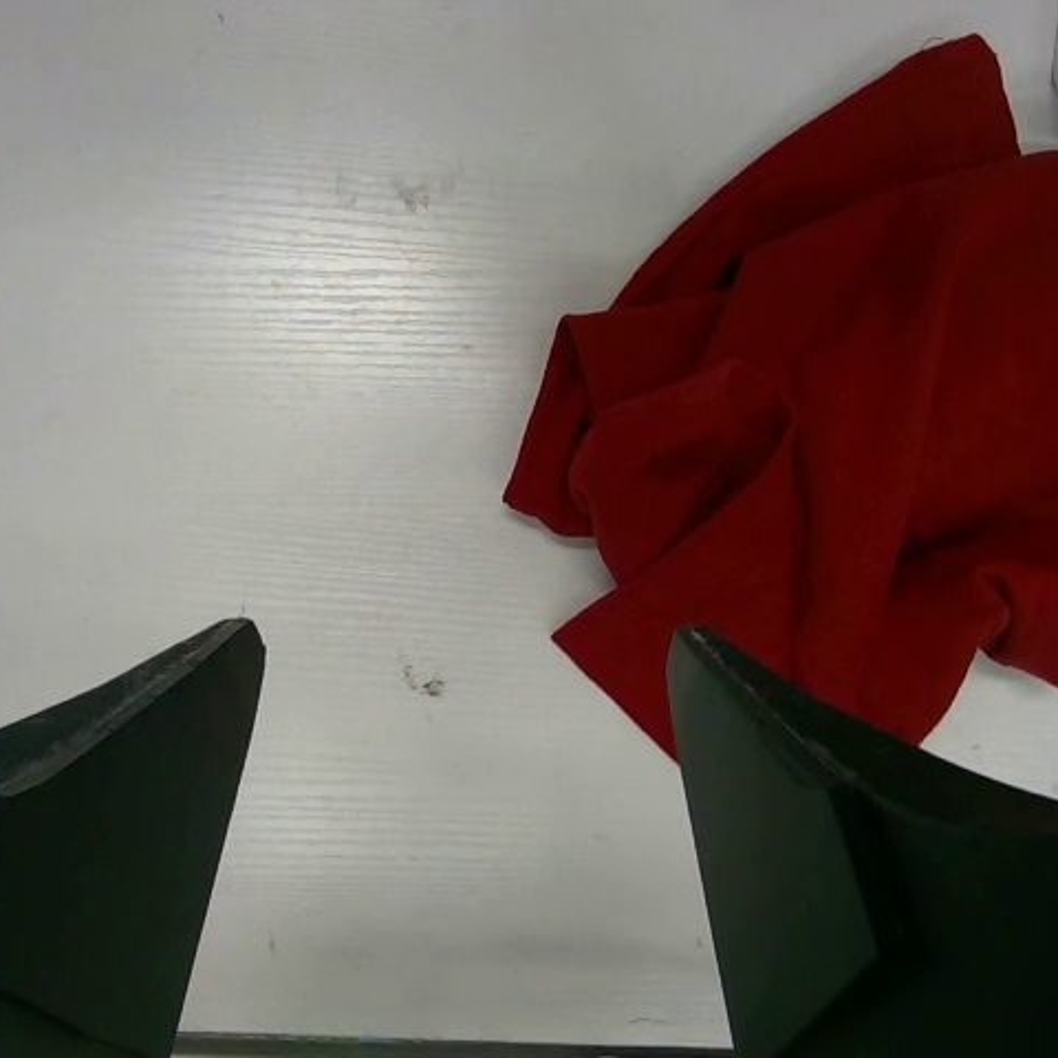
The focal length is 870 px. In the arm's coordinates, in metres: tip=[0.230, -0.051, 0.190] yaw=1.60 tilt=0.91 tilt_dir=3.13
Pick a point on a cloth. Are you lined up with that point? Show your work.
Cloth: pixel (876, 435)
Going straight down, the gripper lands at: (458, 598)
Gap right in the image ≈ 0.140 m
Gap up in the image ≈ 0.057 m
Image right, in the arm's axes = (cos(yaw), sin(yaw)) = (cos(1.60), sin(1.60)) = (-0.029, 1.000)
Image up, in the arm's axes = (-sin(yaw), cos(yaw)) = (-1.000, -0.029)
Move = gap right × image right + gap up × image up = 0.140 × (-0.029, 1.000) + 0.057 × (-1.000, -0.029) = (-0.061, 0.138) m
New position = tip + move = (0.230, -0.051) + (-0.061, 0.138) = (0.169, 0.087) m
Length of the move = √((-0.061)² + 0.138²) = 0.151 m
Lined up (within 0.02 m)? 0.151 ≥ 0.02, so no
